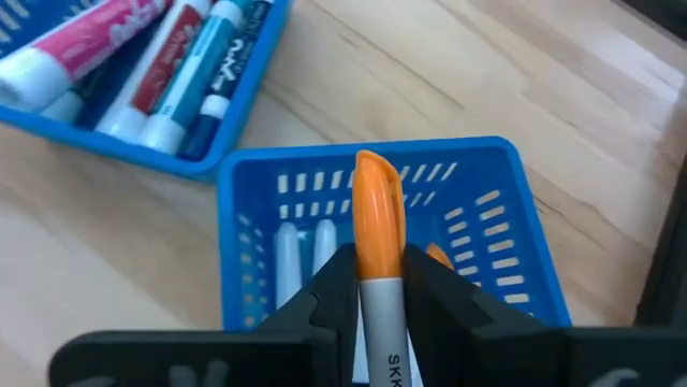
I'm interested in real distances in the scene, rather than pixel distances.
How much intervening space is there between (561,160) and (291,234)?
0.558 feet

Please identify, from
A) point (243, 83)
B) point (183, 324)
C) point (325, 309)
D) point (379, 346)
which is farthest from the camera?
point (183, 324)

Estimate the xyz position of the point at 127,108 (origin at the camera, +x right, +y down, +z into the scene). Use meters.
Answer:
(-0.097, -0.039, 0.153)

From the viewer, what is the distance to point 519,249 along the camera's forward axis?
13.6 cm

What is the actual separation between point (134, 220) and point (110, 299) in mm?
36

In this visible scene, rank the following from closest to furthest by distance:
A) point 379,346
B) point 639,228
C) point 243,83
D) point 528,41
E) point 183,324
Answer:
point 379,346 < point 243,83 < point 183,324 < point 639,228 < point 528,41

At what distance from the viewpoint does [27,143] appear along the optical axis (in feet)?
0.542

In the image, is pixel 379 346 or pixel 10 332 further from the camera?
pixel 10 332

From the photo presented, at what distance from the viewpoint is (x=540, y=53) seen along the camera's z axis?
0.236 metres

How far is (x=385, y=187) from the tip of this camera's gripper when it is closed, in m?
0.022

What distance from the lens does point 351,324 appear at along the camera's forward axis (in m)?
0.076

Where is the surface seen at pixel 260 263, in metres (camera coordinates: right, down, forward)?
(-0.034, 0.027, 0.139)

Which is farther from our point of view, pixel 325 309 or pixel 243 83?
pixel 243 83

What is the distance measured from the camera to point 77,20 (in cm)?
13.9

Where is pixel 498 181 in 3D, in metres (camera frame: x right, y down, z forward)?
(0.063, -0.006, 0.142)

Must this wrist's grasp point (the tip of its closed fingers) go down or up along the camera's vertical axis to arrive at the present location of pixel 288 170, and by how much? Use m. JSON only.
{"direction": "up", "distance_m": 0.028}

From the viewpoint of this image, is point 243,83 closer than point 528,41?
Yes

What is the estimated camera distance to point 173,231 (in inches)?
6.42

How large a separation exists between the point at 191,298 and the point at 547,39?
276 mm

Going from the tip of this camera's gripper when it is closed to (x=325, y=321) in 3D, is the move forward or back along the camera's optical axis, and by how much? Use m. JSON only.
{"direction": "back", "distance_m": 0.048}

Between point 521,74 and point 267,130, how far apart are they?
6.64 inches

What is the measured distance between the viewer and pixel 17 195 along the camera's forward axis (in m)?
0.157

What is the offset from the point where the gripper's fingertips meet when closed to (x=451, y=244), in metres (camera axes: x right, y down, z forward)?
(0.043, 0.006, 0.066)

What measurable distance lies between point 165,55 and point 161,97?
0.023 metres

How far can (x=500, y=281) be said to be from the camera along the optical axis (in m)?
0.148

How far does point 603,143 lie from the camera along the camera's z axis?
0.724 ft

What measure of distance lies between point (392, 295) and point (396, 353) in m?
0.014
